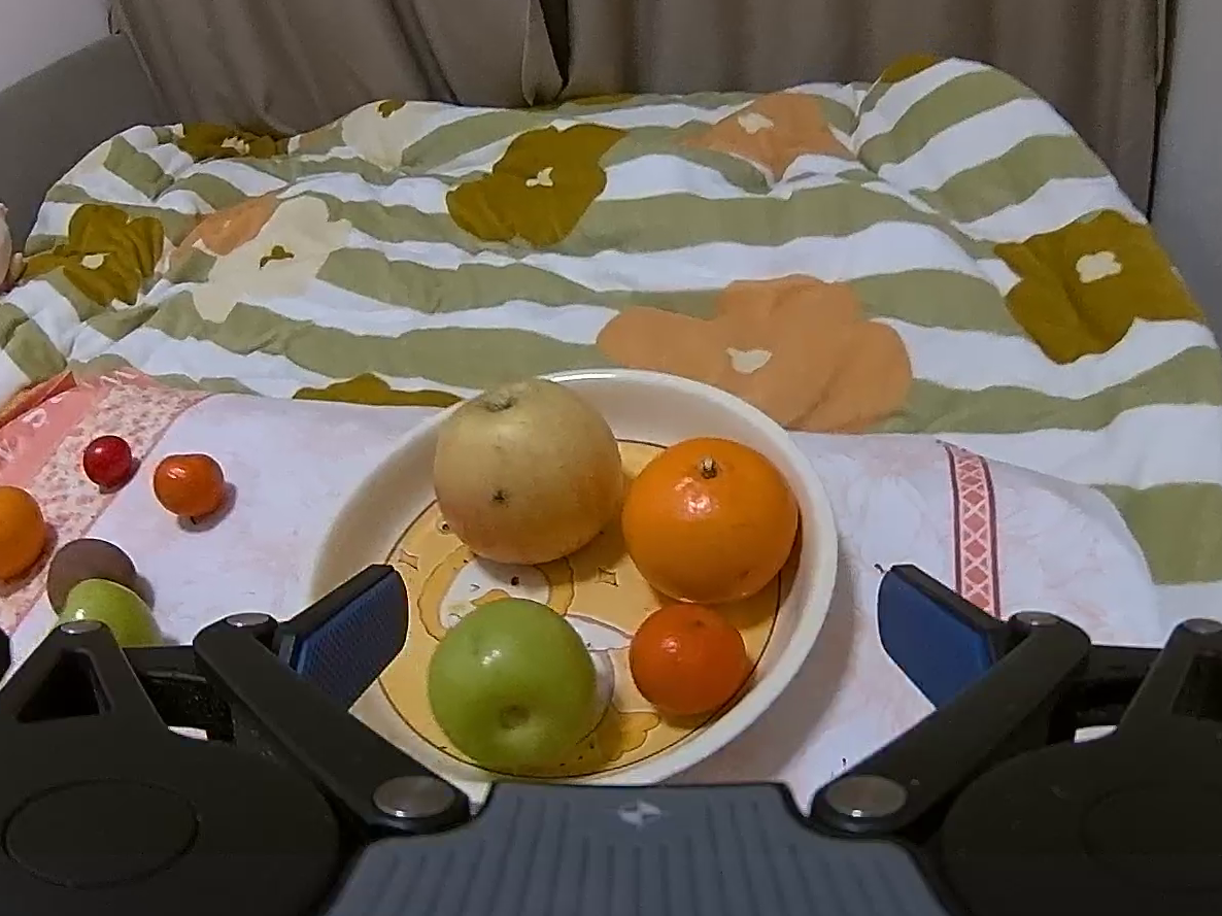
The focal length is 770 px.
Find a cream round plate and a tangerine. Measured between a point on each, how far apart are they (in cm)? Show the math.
Cream round plate: pixel (387, 522), depth ≈ 31.5 cm
Tangerine: pixel (708, 518), depth ≈ 25.0 cm
Gap across the image ≈ 13.0 cm
Depth gap = 31.5 - 25.0 = 6.5 cm
Straight-line distance = √(gap across the image² + depth gap²) = √(13.0² + 6.5²) = 14.5 cm
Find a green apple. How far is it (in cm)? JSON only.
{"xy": [513, 676], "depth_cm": 21.0}
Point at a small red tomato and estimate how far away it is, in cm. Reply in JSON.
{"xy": [107, 462], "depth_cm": 38.1}
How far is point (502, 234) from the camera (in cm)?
93.9
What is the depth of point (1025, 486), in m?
0.290
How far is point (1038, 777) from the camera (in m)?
0.054
